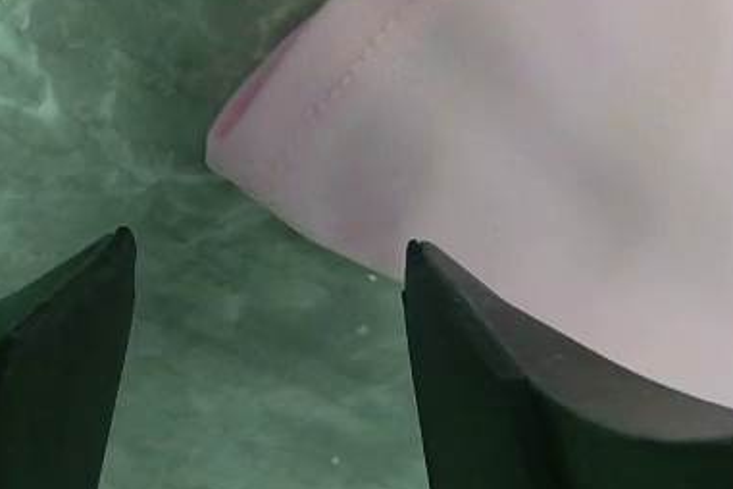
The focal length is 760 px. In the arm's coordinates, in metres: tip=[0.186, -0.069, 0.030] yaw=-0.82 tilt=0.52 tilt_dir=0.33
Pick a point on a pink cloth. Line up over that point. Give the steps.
Pink cloth: pixel (614, 74)
Spot straight below the gripper: (248, 201)
Gap right in the image ≈ 0.085 m
Gap up in the image ≈ 0.027 m
Image right, in the arm's axes = (cos(yaw), sin(yaw)) = (cos(-0.82), sin(-0.82)) = (0.682, -0.731)
Image up, in the arm's axes = (-sin(yaw), cos(yaw)) = (0.731, 0.682)
Move = gap right · image right + gap up · image up = 0.085 · (0.682, -0.731) + 0.027 · (0.731, 0.682) = (0.078, -0.044) m
New position = tip + move = (0.186, -0.069) + (0.078, -0.044) = (0.264, -0.113) m
Length of the move = √(0.078² + (-0.044)²) = 0.090 m
Lined up already (within 0.02 m)? 0.090 ≥ 0.02, so no
